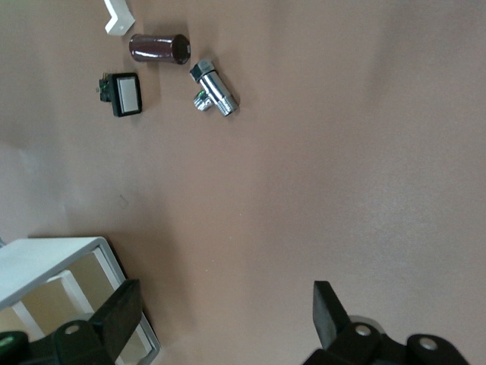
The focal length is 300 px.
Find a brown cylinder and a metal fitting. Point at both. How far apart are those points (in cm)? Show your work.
Brown cylinder: at (147, 49), depth ≈ 30.6 cm
Metal fitting: at (215, 94), depth ≈ 29.7 cm
Gap in the image plane ≈ 8.8 cm
Depth gap = 30.6 − 29.7 = 0.9 cm
Total distance = √(gap in the image plane² + depth gap²) = √(8.8² + 0.9²) = 8.8 cm
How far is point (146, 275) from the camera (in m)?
0.528
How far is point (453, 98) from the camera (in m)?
0.223
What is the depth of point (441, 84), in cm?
22.3
